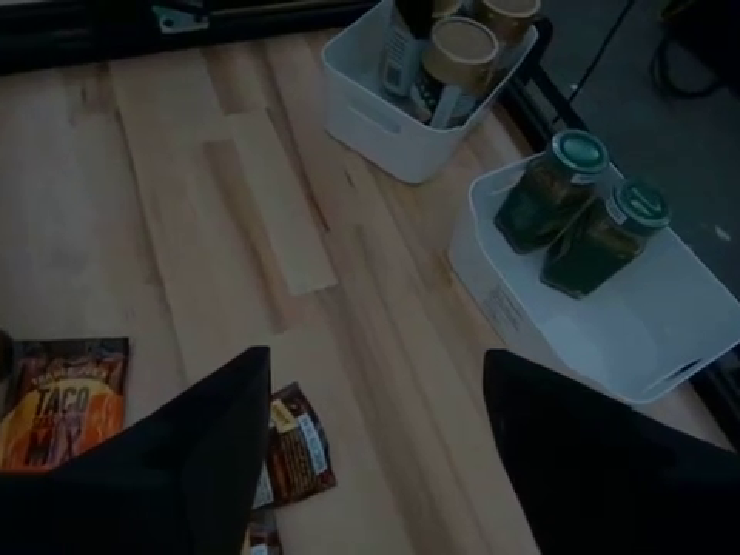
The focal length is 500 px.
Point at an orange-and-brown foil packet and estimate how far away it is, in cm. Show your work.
Pixel: (63, 406)
Edge pixels: (7, 400), (124, 409)
Size in pixels = √((124 − 7)² + (409 − 400)²) = 117 px
Actual size ≈ 7.9 cm
Depth = focal length × actual size / size in pixels = 500 × 7.9 / 117 = 33.8 cm
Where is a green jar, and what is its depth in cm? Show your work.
Pixel: (554, 193)
Edge pixels: (508, 239), (597, 140)
Size in pixels = √((597 − 508)² + (239 − 140)²) = 133 px
Actual size ≈ 10.8 cm
Depth = focal length × actual size / size in pixels = 500 × 10.8 / 133 = 40.6 cm
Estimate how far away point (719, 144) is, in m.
1.808
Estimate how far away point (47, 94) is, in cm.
47.7
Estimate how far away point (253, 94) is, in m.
0.509
